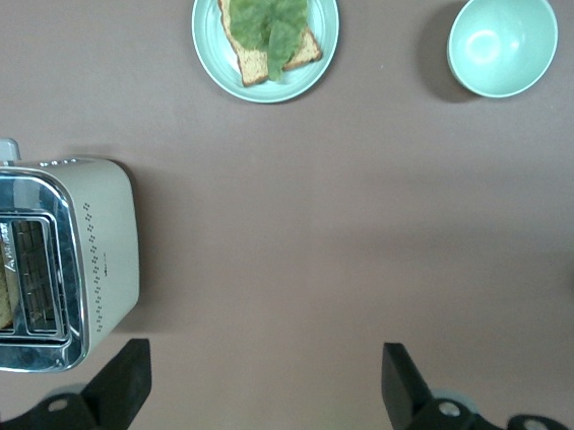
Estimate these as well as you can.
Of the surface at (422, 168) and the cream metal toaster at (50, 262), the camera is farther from the surface at (422, 168).
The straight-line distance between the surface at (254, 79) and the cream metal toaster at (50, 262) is 0.344 m.
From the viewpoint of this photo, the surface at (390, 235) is 0.609 m away.
